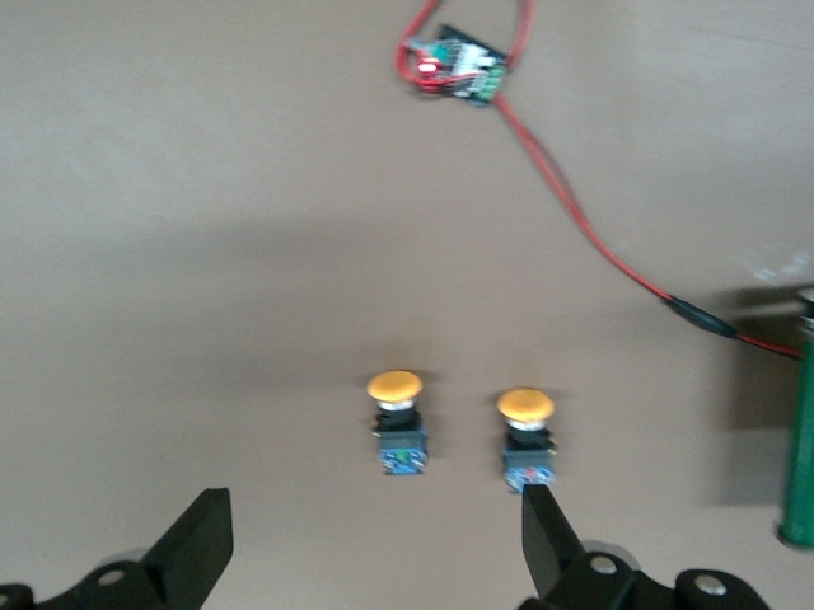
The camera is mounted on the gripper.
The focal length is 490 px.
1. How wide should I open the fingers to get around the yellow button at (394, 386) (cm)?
4.0 cm
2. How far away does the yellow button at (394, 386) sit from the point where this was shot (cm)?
37.1 cm
